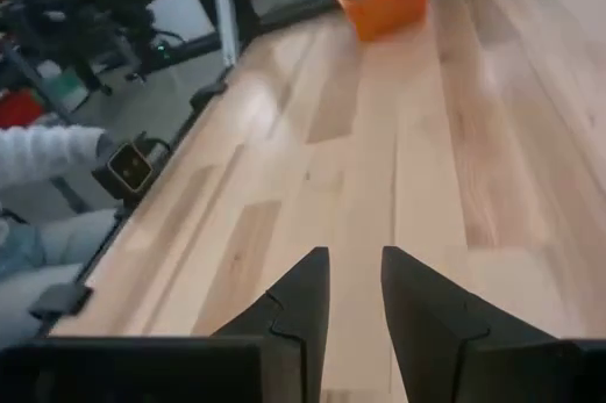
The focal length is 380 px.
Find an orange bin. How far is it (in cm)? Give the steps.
Pixel: (382, 7)
Edge pixels: (346, 13), (425, 13)
Size in the image = 425 - 346 = 79 px
Actual size ~ 10.1 cm
Distance from the camera = focal length * actual size / size in the image = 380 * 10.1 / 79 = 48.6 cm
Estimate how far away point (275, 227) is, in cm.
29.8
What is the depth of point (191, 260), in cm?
30.3
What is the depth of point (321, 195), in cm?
30.7
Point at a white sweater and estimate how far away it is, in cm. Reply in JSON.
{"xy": [18, 160], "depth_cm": 49.3}
